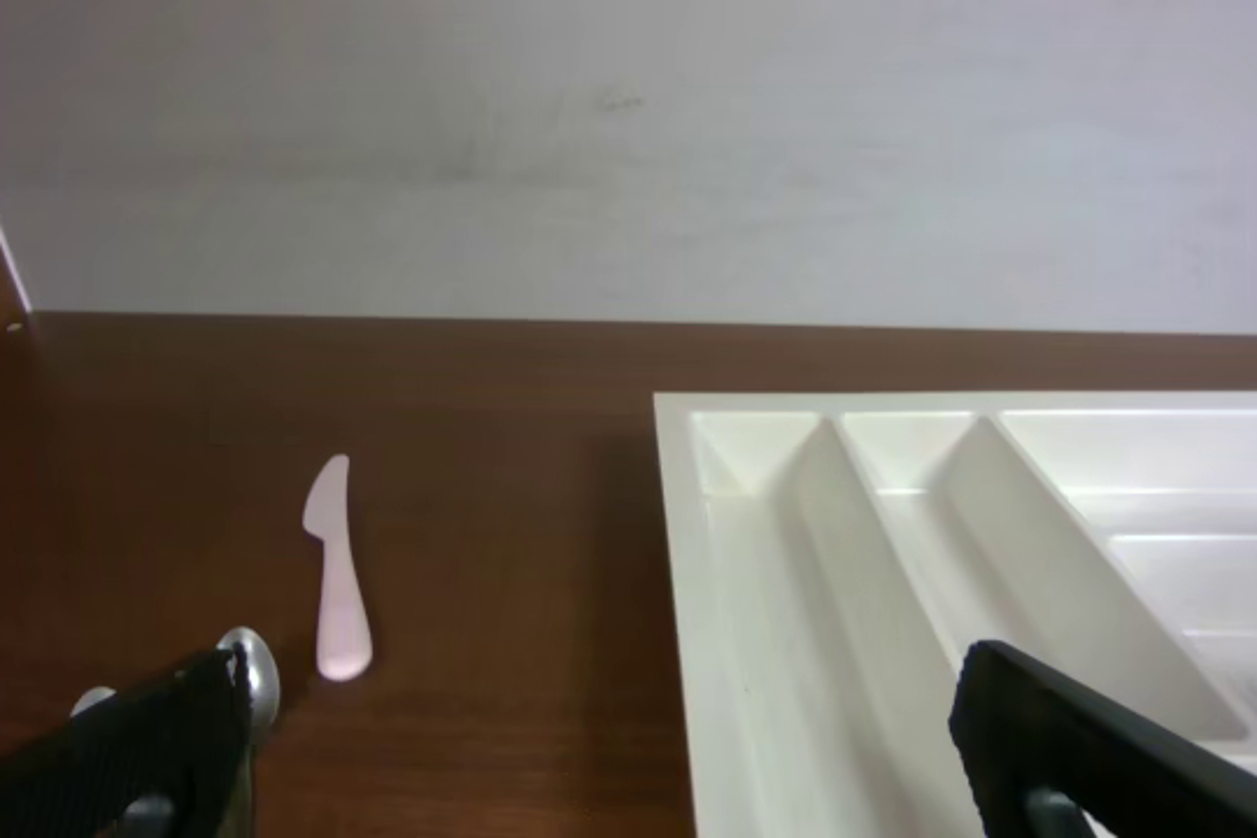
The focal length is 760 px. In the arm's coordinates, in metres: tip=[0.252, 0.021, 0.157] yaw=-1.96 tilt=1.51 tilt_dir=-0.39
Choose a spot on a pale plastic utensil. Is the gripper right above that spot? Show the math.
Pale plastic utensil: pixel (348, 650)
Where the gripper would land: below the picture
Error right in the picture: about -0.105 m
Error up in the picture: about 0.155 m
Picture right, in the arm's axes = (cos(yaw), sin(yaw)) = (cos(-1.96), sin(-1.96)) = (-0.379, -0.925)
Picture up, in the arm's axes = (-sin(yaw), cos(yaw)) = (0.925, -0.379)
Move = error right * picture right + error up * picture up = -0.105 * (-0.379, -0.925) + 0.155 * (0.925, -0.379) = (0.183, 0.038) m
New position = tip + move = (0.252, 0.021) + (0.183, 0.038) = (0.435, 0.059) m
Length of the move = sqrt(0.183^2 + 0.038^2) = 0.187 m
Lined up (within 0.02 m)? 0.187 >= 0.02, so no
